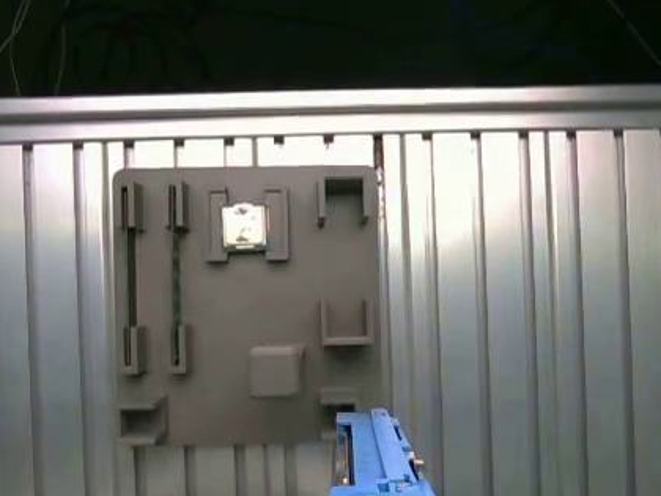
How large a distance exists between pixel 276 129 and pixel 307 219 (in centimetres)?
7.7

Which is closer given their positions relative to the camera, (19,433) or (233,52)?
(19,433)

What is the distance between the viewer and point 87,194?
50.1cm

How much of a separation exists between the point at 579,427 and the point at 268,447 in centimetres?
25.1

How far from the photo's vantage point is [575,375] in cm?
49.0

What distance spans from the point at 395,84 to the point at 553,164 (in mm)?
890

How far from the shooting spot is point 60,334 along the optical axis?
490 millimetres

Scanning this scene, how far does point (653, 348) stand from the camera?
0.492 metres

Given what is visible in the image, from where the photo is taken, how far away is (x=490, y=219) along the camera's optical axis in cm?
50.2

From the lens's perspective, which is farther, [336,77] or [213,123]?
[336,77]

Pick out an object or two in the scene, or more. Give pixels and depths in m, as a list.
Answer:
- grey fixture plate [249, 304]: 0.485 m

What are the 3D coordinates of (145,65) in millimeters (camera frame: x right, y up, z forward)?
(-386, 379, 1349)

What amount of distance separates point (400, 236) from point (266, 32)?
3.215ft

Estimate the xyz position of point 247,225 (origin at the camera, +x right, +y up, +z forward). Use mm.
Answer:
(-62, 16, 480)

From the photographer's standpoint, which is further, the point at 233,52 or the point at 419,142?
the point at 233,52

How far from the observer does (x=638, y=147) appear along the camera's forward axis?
1.670 ft

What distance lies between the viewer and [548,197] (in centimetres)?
50.6

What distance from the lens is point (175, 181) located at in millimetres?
477
